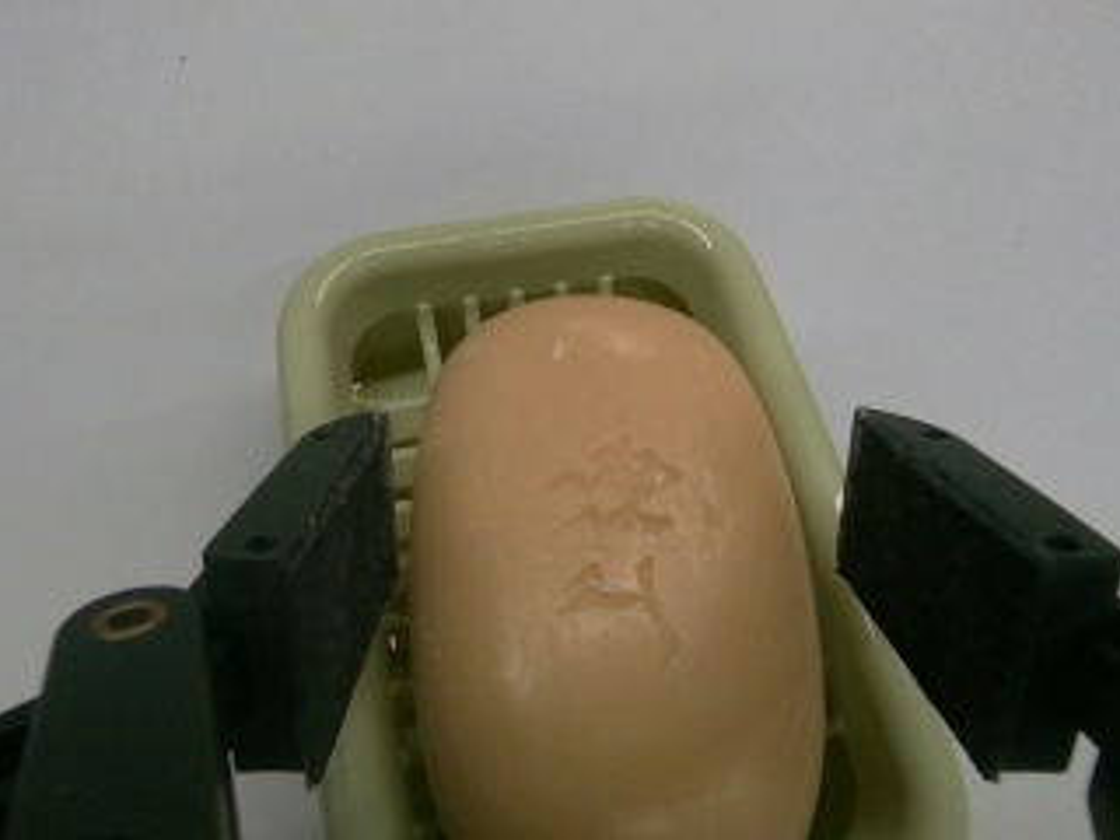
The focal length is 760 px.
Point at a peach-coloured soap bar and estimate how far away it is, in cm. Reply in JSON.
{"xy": [614, 621], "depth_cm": 7.1}
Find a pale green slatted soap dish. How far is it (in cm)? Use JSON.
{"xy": [407, 288], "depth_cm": 13.5}
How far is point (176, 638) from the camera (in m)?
0.061
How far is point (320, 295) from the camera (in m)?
0.126
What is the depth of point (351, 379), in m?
0.131
